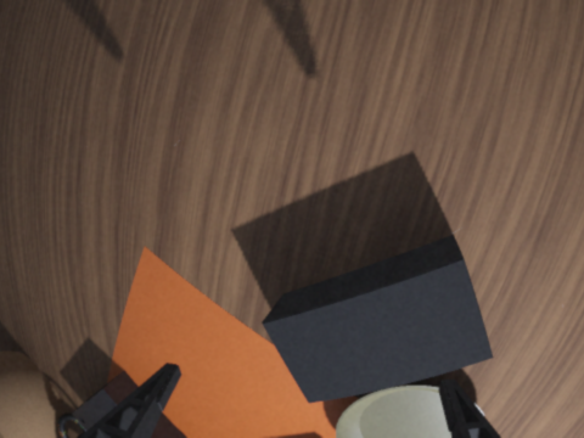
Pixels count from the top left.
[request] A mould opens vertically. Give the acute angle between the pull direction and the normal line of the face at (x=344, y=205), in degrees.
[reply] roughly 0 degrees
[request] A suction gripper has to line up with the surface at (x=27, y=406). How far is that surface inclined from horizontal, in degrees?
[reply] roughly 81 degrees
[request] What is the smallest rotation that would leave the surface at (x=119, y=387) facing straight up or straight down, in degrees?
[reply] roughly 90 degrees
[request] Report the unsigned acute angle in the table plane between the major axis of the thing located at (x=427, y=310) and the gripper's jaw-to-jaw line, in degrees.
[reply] roughly 26 degrees
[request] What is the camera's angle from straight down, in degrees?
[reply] roughly 23 degrees
